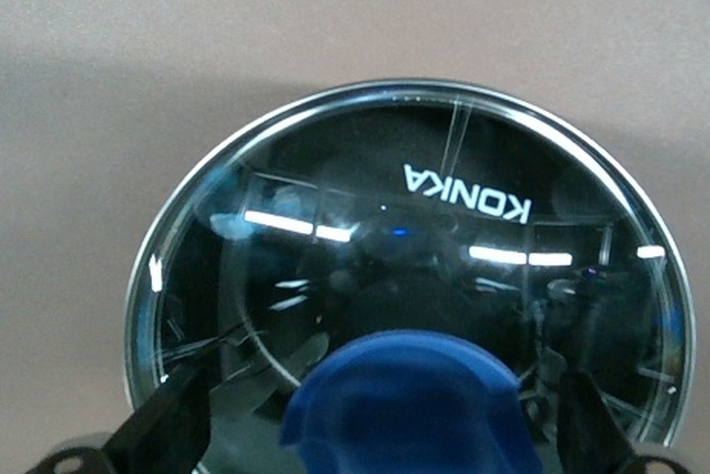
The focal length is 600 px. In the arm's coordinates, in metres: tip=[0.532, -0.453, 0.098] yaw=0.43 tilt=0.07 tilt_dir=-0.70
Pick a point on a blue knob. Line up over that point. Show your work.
Blue knob: at (413, 434)
Spot straight below the gripper: (384, 404)
Error right in the image ≈ 0.008 m
Error up in the image ≈ 0.008 m (measured parallel to the ground, though from here the point appears below the landing spot)
Image right, in the arm's axes = (cos(yaw), sin(yaw)) = (cos(0.43), sin(0.43)) = (0.909, 0.417)
Image up, in the arm's axes = (-sin(yaw), cos(yaw)) = (-0.417, 0.909)
Move = error right × image right + error up × image up = 0.008 × (0.909, 0.417) + 0.008 × (-0.417, 0.909) = (0.004, 0.011) m
New position = tip + move = (0.532, -0.453) + (0.004, 0.011) = (0.536, -0.442) m
Length of the move = √(0.004² + 0.011²) = 0.012 m
Lined up to begin with (within 0.02 m)? 0.012 < 0.02, so yes
